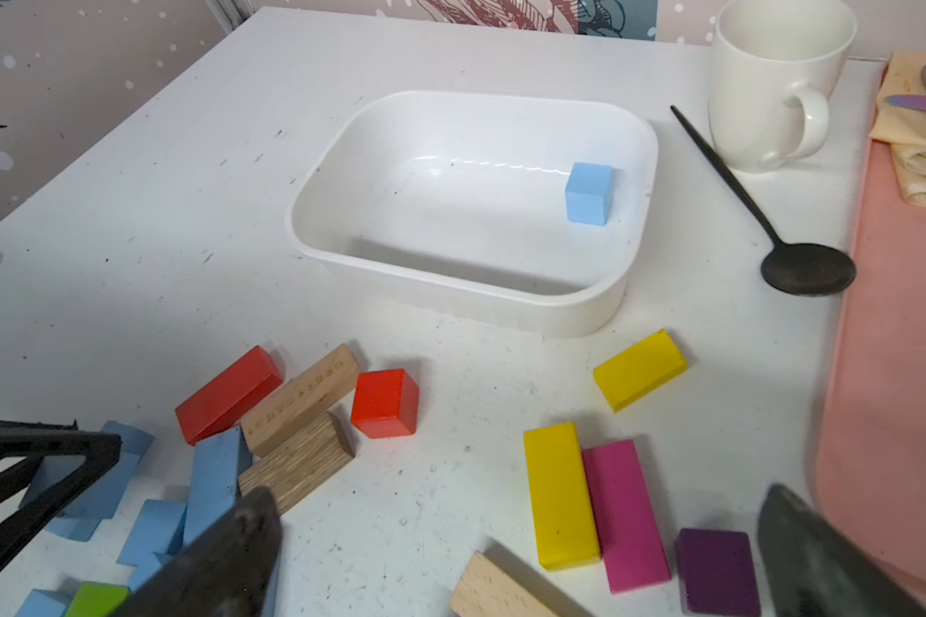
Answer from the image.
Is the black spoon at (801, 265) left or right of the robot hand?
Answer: right
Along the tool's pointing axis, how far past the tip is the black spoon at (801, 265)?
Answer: approx. 0.198 m
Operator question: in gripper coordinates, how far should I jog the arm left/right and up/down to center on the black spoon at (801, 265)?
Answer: 0.173 m right; 0.060 m down
